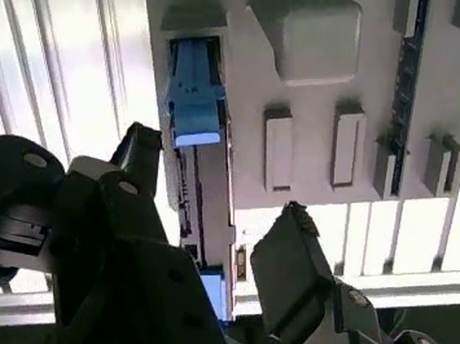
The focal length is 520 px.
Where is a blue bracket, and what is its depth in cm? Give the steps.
Position in the image: (193, 97)
Endpoints: (167, 93), (224, 93)
Apparent span = 224 - 167 = 57 px
True span ≈ 2.4 cm
Depth = focal length * true span / apparent span = 520 * 2.4 / 57 = 21.9 cm
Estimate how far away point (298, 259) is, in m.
0.14
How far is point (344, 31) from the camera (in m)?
0.18
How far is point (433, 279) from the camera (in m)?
0.43
